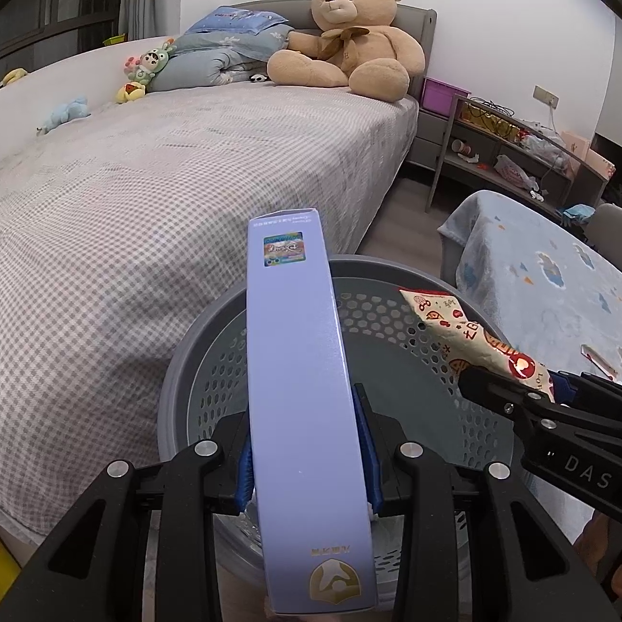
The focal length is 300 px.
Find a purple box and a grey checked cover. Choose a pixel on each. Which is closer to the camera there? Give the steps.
Purple box: at (305, 443), depth: about 8.0 cm
Grey checked cover: at (71, 273), depth: about 15.7 cm
Comparison: 8.0 < 15.7
Closer to the camera: purple box
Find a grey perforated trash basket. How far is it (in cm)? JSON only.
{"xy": [393, 355], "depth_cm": 30.5}
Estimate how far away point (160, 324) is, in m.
0.199
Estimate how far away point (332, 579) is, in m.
0.058
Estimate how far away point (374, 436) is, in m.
0.084
